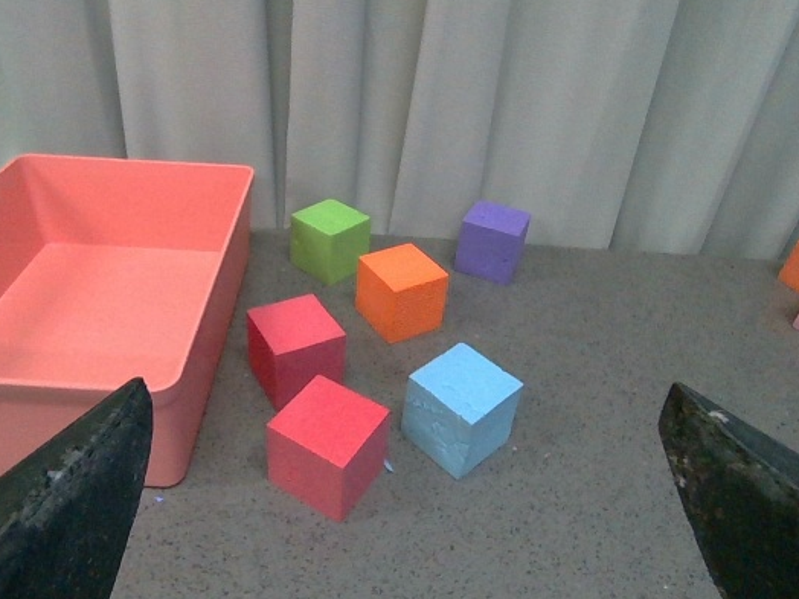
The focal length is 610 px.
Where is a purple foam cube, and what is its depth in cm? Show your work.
Pixel: (493, 229)
Opposite edges: (481, 276), (501, 206)
Size in pixels = sqrt((501 - 481)^2 + (276 - 206)^2) = 73 px
Actual size ≈ 8.0 cm
Distance from the camera = focal length * actual size / size in pixels = 610 * 8.0 / 73 = 66.8 cm
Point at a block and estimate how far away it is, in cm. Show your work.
Pixel: (327, 438)
Opposite edges: (295, 495), (356, 393)
Size in pixels = sqrt((356 - 295)^2 + (495 - 393)^2) = 119 px
Actual size ≈ 7.9 cm
Distance from the camera = focal length * actual size / size in pixels = 610 * 7.9 / 119 = 40.5 cm
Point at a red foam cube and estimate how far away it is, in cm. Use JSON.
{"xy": [296, 342], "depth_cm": 45.6}
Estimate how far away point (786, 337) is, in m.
0.60
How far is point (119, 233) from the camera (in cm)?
66.1
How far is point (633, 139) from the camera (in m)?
0.66
